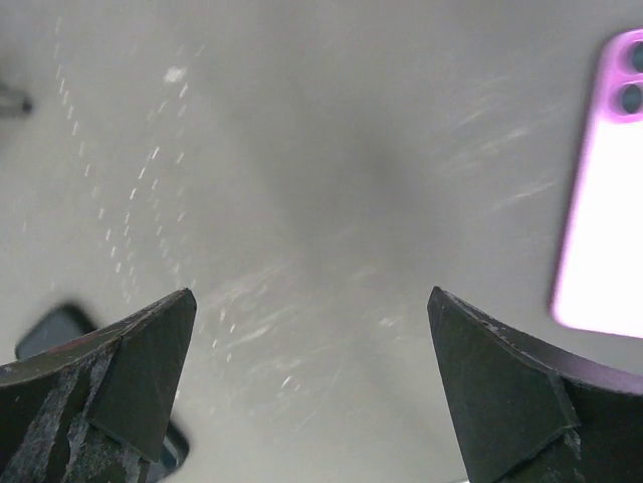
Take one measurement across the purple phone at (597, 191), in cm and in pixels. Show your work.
True size ≈ 13.0 cm
Opposite edges: (597, 76), (597, 331)
Size in the image = 331 - 76 = 255 px
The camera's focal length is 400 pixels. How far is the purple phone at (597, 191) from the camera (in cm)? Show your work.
Distance from the camera = focal length × true size / size in the image = 400 × 13.0 / 255 = 20.4 cm
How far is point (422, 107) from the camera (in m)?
0.209
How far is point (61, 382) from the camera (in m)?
0.070
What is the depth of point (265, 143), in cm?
23.3
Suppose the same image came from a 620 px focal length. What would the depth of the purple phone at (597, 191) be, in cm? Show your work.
Distance from the camera = focal length × true size / size in the image = 620 × 13.0 / 255 = 31.6 cm
